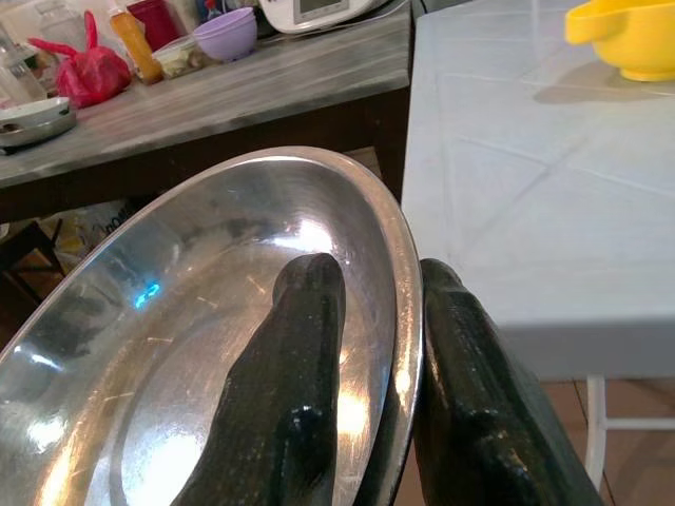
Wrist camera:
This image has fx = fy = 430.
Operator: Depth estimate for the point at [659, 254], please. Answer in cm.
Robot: Close to 18.2 centimeters.
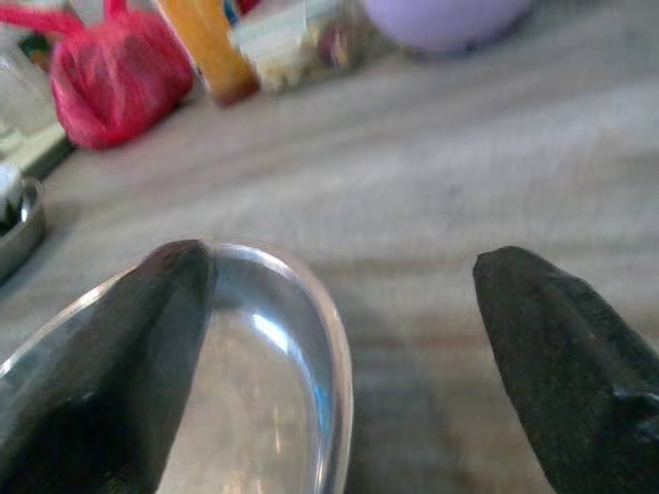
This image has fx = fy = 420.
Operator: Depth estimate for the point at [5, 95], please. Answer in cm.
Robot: Close to 57.5 centimeters.
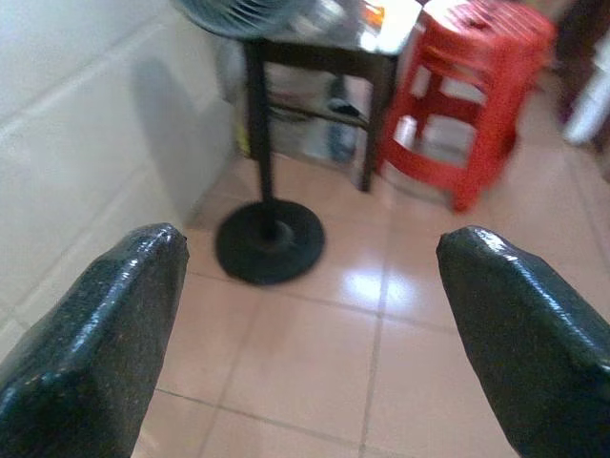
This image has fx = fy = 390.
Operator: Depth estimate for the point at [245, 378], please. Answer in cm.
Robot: Close to 78.7 centimeters.
